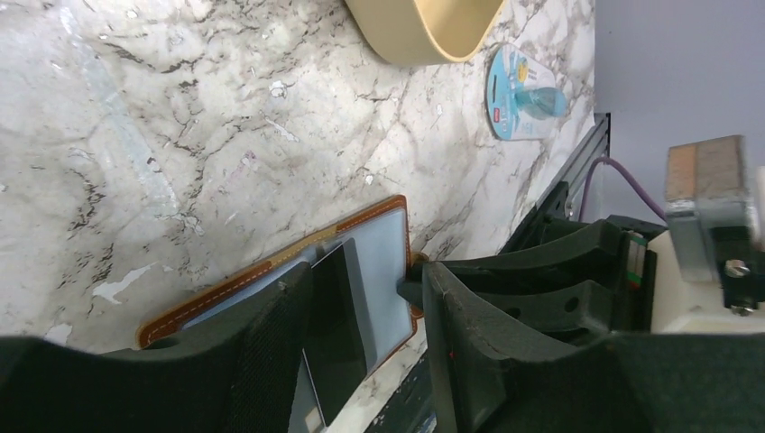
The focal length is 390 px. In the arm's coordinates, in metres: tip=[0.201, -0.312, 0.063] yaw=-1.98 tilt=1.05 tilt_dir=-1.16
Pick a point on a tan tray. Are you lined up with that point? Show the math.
Tan tray: at (420, 32)
Spot straight below the gripper: (282, 247)
Offset right in the image ≈ 0.047 m
Offset up in the image ≈ 0.097 m
Image right, in the arm's axes = (cos(yaw), sin(yaw)) = (cos(-1.98), sin(-1.98)) = (-0.398, -0.917)
Image up, in the arm's axes = (-sin(yaw), cos(yaw)) = (0.917, -0.398)
Move = offset right × image right + offset up × image up = 0.047 × (-0.398, -0.917) + 0.097 × (0.917, -0.398) = (0.070, -0.082) m
Goal = tip + move = (0.201, -0.312) + (0.070, -0.082) = (0.271, -0.394) m
Length of the move = √(0.070² + (-0.082)²) = 0.108 m
Lined up (within 0.02 m)? 0.108 ≥ 0.02, so no
